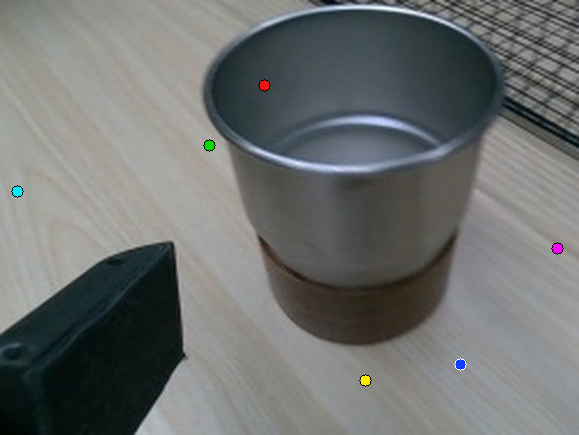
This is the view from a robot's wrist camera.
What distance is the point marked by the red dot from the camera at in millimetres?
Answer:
~164 millimetres
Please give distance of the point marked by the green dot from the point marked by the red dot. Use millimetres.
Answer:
~93 millimetres
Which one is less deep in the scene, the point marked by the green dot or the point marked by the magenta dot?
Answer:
the point marked by the magenta dot
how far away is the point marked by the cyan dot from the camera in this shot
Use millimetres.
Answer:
~243 millimetres
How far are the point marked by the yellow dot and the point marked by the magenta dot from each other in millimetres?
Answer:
~95 millimetres
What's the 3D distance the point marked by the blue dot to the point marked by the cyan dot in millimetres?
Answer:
~206 millimetres
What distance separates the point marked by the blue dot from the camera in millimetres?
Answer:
~158 millimetres
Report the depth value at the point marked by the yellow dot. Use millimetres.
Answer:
~160 millimetres
